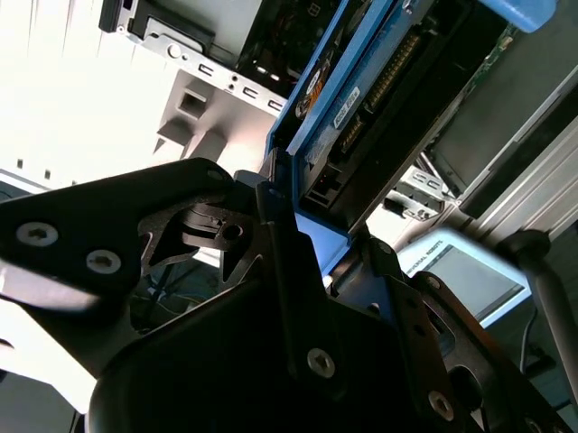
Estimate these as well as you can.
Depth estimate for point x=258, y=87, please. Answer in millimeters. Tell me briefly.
It's 280 mm away.
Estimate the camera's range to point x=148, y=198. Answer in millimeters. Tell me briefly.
That's 87 mm.
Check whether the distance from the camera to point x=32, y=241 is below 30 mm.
No
